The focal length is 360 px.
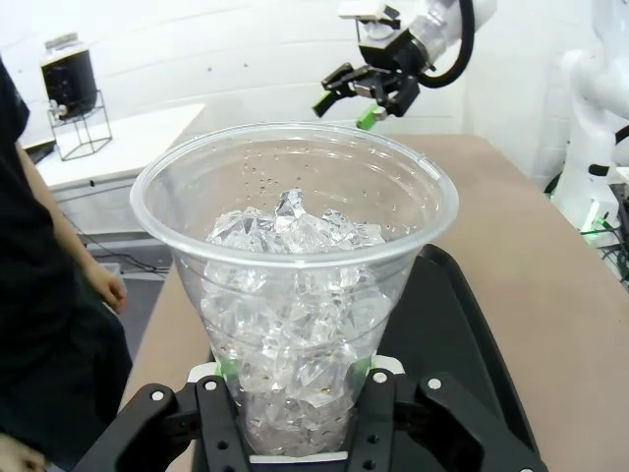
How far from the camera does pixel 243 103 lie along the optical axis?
57.73 inches

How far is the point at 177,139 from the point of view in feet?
2.818

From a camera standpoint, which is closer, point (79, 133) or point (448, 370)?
point (448, 370)

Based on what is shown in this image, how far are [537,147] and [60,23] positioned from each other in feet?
7.941

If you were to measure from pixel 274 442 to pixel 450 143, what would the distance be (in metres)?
0.720

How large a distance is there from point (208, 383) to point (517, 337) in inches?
12.74

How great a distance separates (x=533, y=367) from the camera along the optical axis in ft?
0.913

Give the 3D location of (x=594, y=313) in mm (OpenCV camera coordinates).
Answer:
(330, 80, 310)

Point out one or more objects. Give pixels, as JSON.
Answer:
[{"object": "wire stand", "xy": [82, 117]}, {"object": "cup", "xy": [294, 285]}]

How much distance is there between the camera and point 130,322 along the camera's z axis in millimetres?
1433

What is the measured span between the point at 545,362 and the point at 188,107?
1.170m

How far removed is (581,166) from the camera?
547 mm

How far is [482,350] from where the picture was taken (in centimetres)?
29.4

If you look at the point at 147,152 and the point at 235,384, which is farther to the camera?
the point at 147,152

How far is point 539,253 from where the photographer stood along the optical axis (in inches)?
15.83

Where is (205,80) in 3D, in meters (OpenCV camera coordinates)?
(-0.441, -0.714, 1.407)

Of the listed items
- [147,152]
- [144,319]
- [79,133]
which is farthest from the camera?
[144,319]

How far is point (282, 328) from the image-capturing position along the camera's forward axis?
3.16 inches
